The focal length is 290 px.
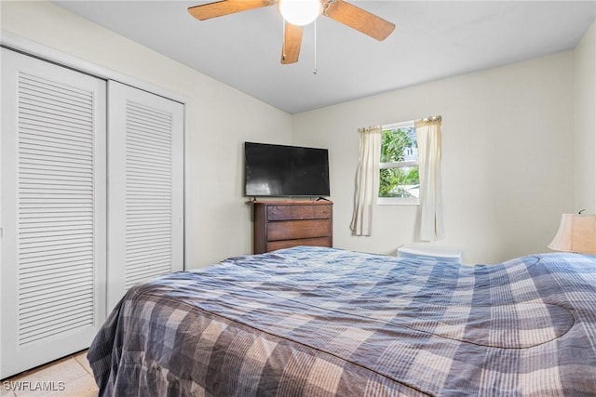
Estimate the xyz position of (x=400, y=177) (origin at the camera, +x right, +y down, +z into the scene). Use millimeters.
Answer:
(1263, -263, 3566)

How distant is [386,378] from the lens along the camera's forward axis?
636 millimetres

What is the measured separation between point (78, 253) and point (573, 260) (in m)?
2.95

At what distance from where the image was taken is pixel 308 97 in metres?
3.68

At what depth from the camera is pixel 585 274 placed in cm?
100

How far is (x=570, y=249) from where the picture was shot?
5.67ft

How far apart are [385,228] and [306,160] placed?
1.33 meters

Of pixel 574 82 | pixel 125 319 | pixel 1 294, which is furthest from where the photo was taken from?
pixel 574 82

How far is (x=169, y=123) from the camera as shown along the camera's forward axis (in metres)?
2.77

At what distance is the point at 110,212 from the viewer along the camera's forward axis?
7.64 ft

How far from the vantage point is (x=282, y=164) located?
3736 millimetres

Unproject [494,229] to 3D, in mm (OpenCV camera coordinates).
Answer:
(1950, 306, 2891)

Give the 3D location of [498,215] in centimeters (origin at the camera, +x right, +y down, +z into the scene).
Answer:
(198, 17, 287)

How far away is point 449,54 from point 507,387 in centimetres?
279

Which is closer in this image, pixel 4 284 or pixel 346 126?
pixel 4 284

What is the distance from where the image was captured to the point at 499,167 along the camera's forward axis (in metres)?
2.87

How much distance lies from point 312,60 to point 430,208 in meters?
1.98

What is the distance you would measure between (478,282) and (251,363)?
1.10 m

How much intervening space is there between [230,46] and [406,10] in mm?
1426

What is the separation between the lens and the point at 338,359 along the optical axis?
709mm

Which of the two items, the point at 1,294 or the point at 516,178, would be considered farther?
the point at 516,178

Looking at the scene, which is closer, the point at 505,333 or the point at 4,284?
the point at 505,333

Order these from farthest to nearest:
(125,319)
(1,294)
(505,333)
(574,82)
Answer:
(574,82)
(1,294)
(125,319)
(505,333)
